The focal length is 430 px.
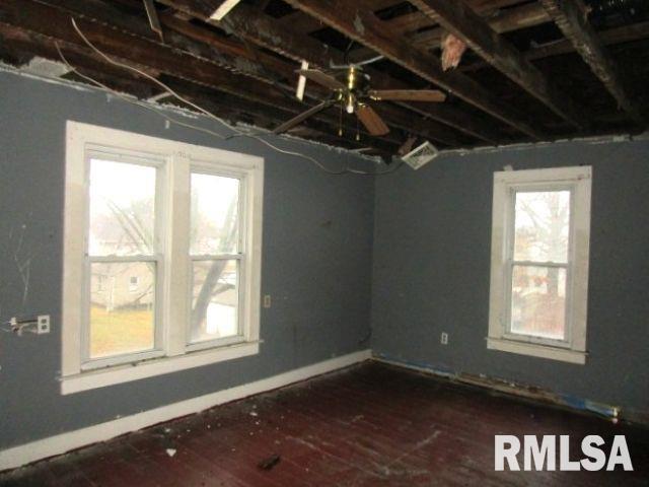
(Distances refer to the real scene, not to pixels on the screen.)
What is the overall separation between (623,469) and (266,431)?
2473 millimetres

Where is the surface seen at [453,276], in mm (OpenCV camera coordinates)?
(1371, 349, 4609)

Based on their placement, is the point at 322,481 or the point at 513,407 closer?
the point at 322,481

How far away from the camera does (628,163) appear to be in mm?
3664

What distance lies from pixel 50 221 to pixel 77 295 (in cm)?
50

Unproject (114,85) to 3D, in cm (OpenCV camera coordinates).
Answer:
(-140, -105, 289)

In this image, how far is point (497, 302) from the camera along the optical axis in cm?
431

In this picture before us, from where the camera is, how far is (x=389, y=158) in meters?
5.07

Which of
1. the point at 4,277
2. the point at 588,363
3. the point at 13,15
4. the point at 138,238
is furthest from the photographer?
the point at 588,363

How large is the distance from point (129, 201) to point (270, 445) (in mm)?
2018

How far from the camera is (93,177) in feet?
9.77

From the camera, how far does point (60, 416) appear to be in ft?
9.11

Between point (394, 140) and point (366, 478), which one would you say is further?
point (394, 140)

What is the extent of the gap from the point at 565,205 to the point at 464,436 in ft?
7.42

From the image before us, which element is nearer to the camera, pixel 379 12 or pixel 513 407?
pixel 379 12

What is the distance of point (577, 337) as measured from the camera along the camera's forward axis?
3.86 meters

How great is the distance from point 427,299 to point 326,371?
136cm

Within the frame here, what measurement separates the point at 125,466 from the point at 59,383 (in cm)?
67

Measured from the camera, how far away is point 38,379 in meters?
2.69

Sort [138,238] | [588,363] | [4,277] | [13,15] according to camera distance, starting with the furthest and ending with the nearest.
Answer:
[588,363], [138,238], [4,277], [13,15]

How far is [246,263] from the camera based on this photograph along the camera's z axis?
3.88 metres

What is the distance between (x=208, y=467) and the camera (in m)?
2.76

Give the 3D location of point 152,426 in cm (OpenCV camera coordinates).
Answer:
(-127, 136, 322)
